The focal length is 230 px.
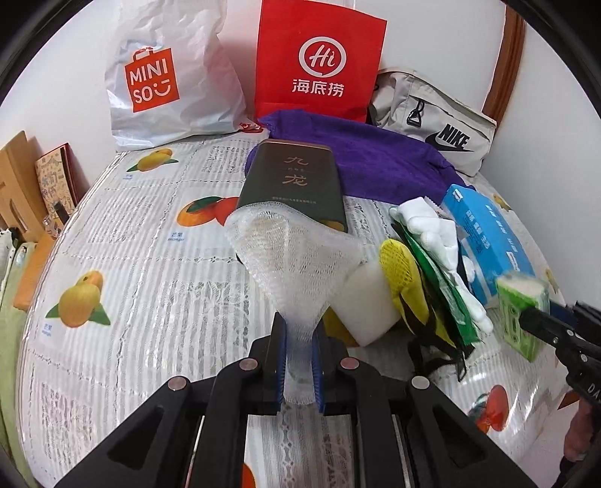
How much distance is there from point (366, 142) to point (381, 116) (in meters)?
0.100

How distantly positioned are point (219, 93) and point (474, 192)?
1.334 feet

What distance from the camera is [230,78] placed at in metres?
0.285

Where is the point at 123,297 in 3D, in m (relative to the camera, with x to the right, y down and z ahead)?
(-0.150, 0.032, 0.157)

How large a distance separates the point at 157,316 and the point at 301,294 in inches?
4.72

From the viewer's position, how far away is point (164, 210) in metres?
0.225

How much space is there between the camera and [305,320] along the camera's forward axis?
0.117 metres

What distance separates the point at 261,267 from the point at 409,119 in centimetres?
45.5

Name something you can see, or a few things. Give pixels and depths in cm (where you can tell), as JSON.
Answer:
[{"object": "yellow mesh sponge", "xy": [404, 278]}, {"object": "Nike pouch", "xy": [436, 120], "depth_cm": 35.2}, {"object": "white sponge block", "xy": [366, 304], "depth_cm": 14.5}, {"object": "dark tin box", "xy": [293, 184], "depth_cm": 16.8}, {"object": "red paper bag", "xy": [319, 60]}, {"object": "Miniso bag", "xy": [165, 75]}]

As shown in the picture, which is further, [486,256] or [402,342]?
[486,256]

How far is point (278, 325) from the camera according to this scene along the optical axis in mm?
107

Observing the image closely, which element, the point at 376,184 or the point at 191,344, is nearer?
the point at 191,344

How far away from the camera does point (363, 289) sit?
0.146 metres

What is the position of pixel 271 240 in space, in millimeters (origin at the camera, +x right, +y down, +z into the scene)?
(-14, -11, 126)

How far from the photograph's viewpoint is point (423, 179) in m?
0.338

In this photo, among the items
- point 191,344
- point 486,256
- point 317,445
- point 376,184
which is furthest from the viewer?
point 376,184

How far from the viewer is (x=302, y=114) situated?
0.364 metres

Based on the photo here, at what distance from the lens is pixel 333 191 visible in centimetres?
17.1
